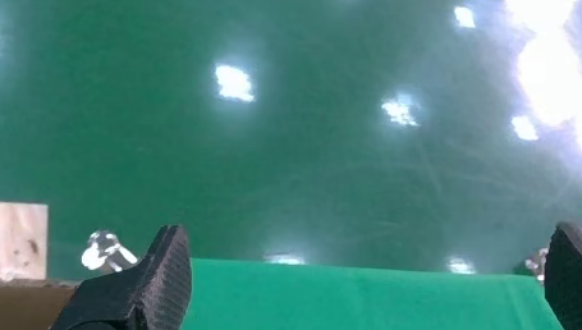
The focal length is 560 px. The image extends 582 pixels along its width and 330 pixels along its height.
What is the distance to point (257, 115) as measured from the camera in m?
1.858

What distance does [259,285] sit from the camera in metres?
0.614

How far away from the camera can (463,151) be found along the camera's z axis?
2.243m

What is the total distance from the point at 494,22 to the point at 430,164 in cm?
120.7

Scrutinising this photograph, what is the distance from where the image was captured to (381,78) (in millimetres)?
2247

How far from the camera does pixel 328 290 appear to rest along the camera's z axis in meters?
0.649

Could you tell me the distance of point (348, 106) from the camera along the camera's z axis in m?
2.077

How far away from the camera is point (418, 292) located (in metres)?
0.710

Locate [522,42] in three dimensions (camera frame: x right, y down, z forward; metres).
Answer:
(1.239, -0.651, 2.948)

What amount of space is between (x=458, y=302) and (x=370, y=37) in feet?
5.823

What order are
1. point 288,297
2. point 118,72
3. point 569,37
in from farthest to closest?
point 569,37 > point 118,72 > point 288,297

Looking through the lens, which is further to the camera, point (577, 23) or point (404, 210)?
point (577, 23)

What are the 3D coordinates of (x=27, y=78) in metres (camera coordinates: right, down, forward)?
(-0.701, -0.227, 1.561)

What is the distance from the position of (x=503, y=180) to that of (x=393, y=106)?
1.853 ft

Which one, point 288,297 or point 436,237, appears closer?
point 288,297

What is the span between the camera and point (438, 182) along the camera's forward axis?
2079mm

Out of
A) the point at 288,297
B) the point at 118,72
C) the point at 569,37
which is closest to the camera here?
the point at 288,297

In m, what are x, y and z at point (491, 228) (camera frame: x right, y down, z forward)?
(0.775, 0.244, 2.084)

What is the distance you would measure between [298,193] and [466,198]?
2.406ft

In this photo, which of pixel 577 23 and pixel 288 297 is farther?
pixel 577 23

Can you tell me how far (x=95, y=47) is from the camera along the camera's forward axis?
171.7 centimetres

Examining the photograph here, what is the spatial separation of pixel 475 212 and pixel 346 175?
570 millimetres

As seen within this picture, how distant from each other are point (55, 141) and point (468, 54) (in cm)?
190.5
